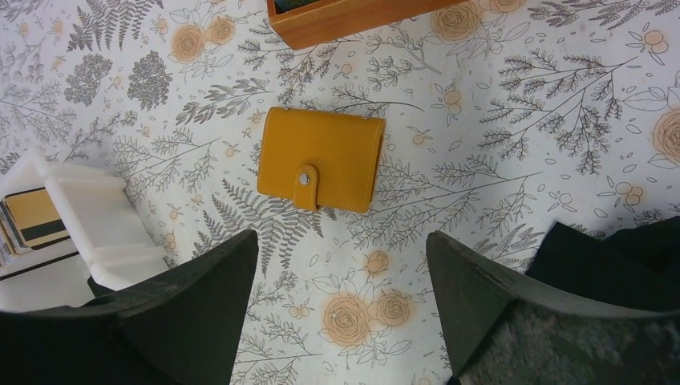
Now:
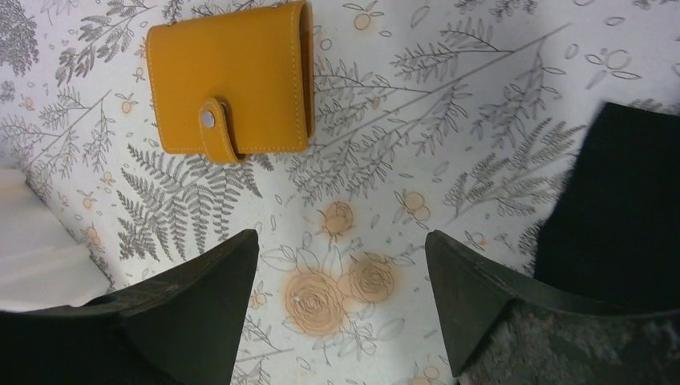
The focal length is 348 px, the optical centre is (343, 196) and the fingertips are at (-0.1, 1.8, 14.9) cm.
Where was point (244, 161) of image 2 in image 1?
[317, 210]
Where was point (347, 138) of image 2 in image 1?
[394, 209]
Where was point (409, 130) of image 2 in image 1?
[437, 213]
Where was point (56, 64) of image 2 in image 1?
[179, 109]
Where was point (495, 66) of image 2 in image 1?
[496, 186]
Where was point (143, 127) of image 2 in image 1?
[239, 169]
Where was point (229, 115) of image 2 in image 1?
[319, 179]
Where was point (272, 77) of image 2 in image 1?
[354, 162]
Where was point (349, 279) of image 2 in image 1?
[376, 306]
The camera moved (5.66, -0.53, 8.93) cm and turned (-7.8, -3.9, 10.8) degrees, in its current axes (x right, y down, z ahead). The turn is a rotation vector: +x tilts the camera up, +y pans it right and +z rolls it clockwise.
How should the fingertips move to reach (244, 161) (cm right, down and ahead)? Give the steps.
Same point in image 1: (317, 210)
Lens distortion: small
Without the rotation = (317, 210) rotated by (7.8, 3.9, -10.8) degrees = (339, 165)
Shift in x = 339 - 244 = 95 px
Pixels from centre = 339 - 343 = -4 px
Depth = (focal length * move right - pixels from centre * move ahead) / shift = (348 * 5.66 - (-4) * 8.93) / 95 = (1969.68 - (-35.72)) / 95 = 2005.4 / 95 = 21.1 cm
Right of the camera = (x - centre x) * depth / focal length = (244 - 343) * 21.1 / 348 = -6.0 cm
Down from the camera = (y - centre y) * depth / focal length = (161 - 196) * 21.1 / 348 = -2.1 cm
From the fingertips = (right, down, depth) - fingertips = (-6.0, -2.1, 21.1) - (-0.1, 1.8, 14.9) = (-5.9, -3.9, 6.2) cm
Between the fingers? no
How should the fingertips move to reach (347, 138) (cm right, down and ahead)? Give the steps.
Same point in image 1: (394, 209)
Lens distortion: small
Without the rotation = (394, 209) rotated by (7.8, 3.9, -10.8) degrees = (416, 149)
Shift in x = 416 - 347 = 69 px
Pixels from centre = 416 - 343 = 73 px
Depth = (focal length * move right - pixels from centre * move ahead) / shift = (348 * 5.66 - 73 * 8.93) / 69 = (1969.68 - 651.89) / 69 = 1317.79 / 69 = 19.1 cm
Right of the camera = (x - centre x) * depth / focal length = (347 - 343) * 19.1 / 348 = 0.2 cm
Down from the camera = (y - centre y) * depth / focal length = (138 - 196) * 19.1 / 348 = -3.2 cm
From the fingertips = (right, down, depth) - fingertips = (0.2, -3.2, 19.1) - (-0.1, 1.8, 14.9) = (0.3, -5.0, 4.2) cm
Between the fingers? no
